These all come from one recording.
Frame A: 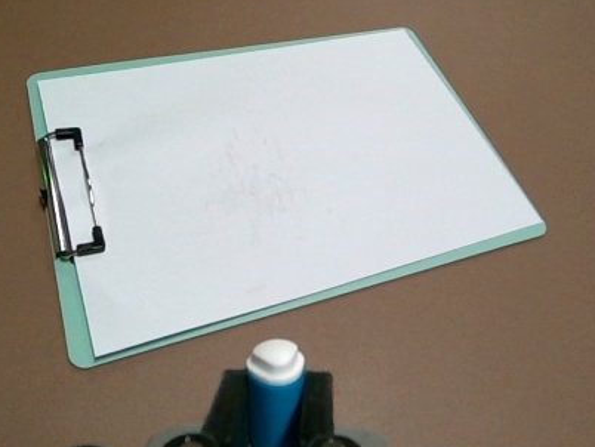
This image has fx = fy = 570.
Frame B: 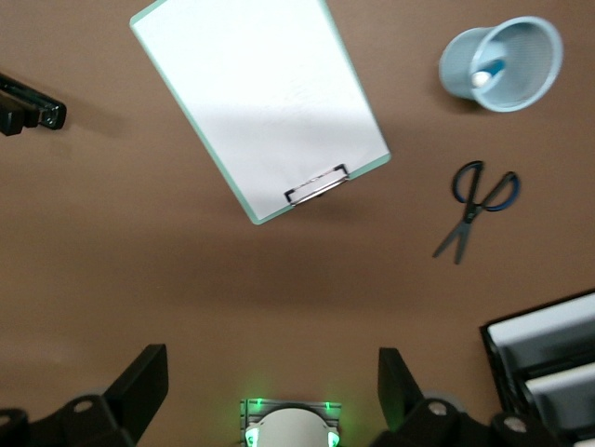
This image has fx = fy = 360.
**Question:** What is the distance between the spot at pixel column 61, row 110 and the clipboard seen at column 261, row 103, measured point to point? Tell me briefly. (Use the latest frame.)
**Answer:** approx 10.5 inches

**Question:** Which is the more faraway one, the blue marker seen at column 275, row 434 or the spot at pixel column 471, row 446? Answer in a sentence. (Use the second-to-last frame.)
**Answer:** That would be the spot at pixel column 471, row 446.

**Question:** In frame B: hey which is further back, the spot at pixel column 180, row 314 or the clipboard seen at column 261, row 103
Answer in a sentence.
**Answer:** That would be the spot at pixel column 180, row 314.

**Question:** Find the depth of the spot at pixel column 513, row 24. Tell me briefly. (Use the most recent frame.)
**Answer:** About 14.2 inches from the camera.

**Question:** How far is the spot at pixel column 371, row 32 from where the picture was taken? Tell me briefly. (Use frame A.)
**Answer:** Somewhere near 19.0 inches.

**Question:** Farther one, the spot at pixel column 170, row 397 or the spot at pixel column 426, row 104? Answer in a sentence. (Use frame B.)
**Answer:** The spot at pixel column 170, row 397 is the farther one.

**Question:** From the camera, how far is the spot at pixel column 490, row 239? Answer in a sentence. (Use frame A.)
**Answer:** It's roughly 14.8 inches from the lens.

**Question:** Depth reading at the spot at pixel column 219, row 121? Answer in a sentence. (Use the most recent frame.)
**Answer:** It's 19.0 inches away.

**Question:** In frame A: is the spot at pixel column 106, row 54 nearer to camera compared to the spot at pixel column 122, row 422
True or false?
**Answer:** false

